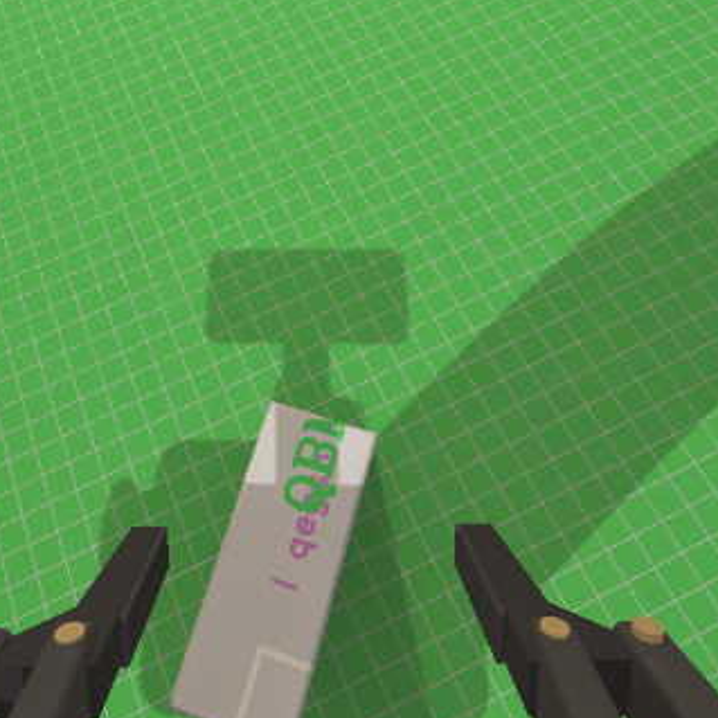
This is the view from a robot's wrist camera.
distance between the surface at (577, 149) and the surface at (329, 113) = 0.09 metres
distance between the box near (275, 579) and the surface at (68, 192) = 0.16 metres
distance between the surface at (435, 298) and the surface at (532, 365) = 0.04 metres
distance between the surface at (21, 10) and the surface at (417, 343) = 0.22 metres
